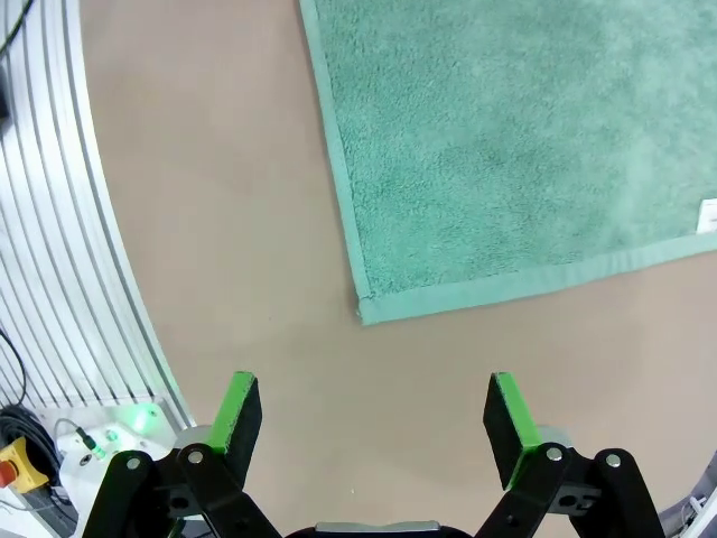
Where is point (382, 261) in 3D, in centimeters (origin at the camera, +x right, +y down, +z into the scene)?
(1.3, -0.9, 23.2)

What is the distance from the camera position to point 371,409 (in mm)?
274

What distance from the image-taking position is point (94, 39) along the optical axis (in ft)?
0.56

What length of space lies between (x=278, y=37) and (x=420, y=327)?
187mm

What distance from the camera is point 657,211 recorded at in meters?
0.23

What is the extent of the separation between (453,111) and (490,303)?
0.12 metres

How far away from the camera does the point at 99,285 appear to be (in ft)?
1.23

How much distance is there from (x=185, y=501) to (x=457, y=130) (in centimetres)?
20.6

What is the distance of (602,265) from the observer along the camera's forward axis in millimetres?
240

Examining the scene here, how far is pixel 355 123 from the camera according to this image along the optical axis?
20.2 cm

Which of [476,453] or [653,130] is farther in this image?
[476,453]

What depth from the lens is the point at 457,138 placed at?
206 millimetres

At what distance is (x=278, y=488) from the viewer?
0.30 m

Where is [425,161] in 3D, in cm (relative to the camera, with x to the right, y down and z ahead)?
(3.5, -6.3, 21.2)

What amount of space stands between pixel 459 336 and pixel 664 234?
171mm

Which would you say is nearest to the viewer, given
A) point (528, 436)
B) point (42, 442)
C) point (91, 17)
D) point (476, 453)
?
point (528, 436)

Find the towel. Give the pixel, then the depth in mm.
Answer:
(504, 147), 209 mm

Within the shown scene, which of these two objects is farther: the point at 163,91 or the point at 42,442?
the point at 42,442
